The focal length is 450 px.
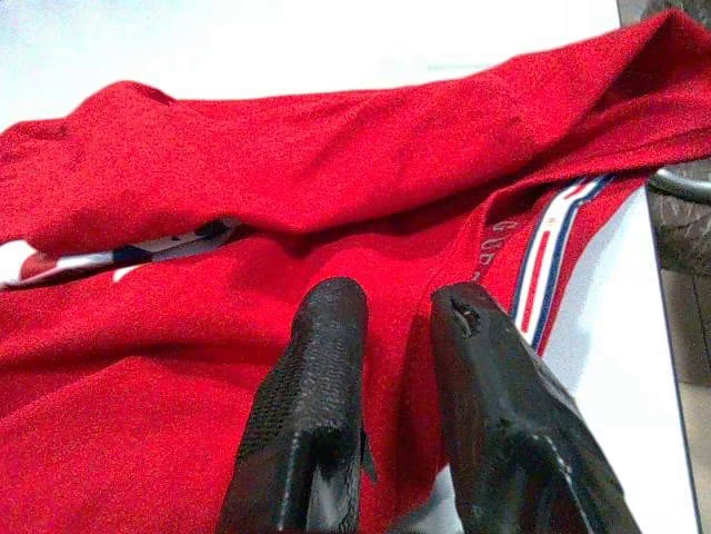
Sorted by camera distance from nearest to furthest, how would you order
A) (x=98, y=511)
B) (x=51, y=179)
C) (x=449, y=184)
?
(x=98, y=511) → (x=449, y=184) → (x=51, y=179)

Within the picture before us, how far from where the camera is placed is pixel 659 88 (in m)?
0.15

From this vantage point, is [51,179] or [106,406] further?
[51,179]

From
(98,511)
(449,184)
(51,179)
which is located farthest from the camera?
(51,179)

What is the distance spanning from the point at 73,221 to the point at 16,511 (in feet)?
0.29

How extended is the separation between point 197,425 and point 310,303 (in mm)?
56

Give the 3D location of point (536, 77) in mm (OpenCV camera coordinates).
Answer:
(59, -64, 148)

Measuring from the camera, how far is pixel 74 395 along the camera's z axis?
0.12 m

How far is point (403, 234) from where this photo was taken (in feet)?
0.49

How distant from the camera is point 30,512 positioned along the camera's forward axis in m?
0.10

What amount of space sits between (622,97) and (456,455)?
14.0 cm

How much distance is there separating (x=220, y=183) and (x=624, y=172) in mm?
134

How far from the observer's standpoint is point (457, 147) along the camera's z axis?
0.14 meters

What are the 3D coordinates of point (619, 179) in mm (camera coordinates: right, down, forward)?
(84, -29, 142)

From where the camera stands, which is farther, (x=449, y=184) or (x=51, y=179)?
(x=51, y=179)

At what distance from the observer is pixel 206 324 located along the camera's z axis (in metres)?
0.12

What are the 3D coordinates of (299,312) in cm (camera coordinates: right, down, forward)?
(-1.1, 0.8, 8.6)

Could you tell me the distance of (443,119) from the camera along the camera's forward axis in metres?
0.14

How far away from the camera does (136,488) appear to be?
104 mm

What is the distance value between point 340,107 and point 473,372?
0.14 metres

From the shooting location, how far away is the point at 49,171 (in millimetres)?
199

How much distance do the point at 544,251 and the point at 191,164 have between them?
0.12 metres

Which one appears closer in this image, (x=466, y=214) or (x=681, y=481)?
(x=681, y=481)
